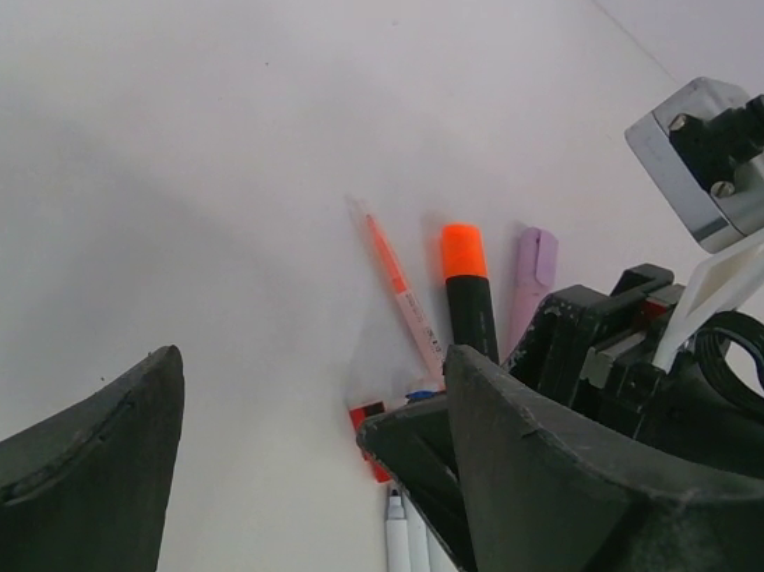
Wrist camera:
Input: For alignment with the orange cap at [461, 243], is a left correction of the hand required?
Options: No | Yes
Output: No
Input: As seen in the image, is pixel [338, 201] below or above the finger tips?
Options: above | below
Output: above
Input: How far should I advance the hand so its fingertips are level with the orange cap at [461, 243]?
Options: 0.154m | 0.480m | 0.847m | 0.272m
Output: 0.154m
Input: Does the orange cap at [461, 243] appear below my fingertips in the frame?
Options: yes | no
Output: no
